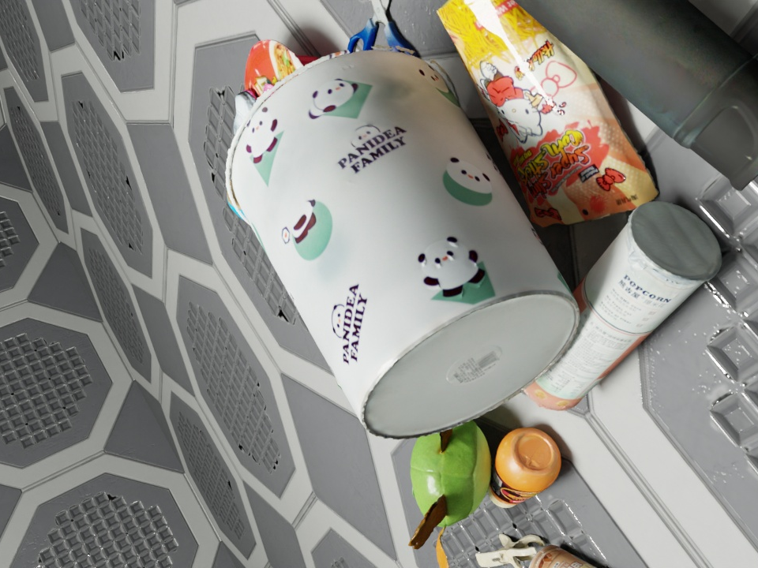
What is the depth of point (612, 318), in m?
0.55
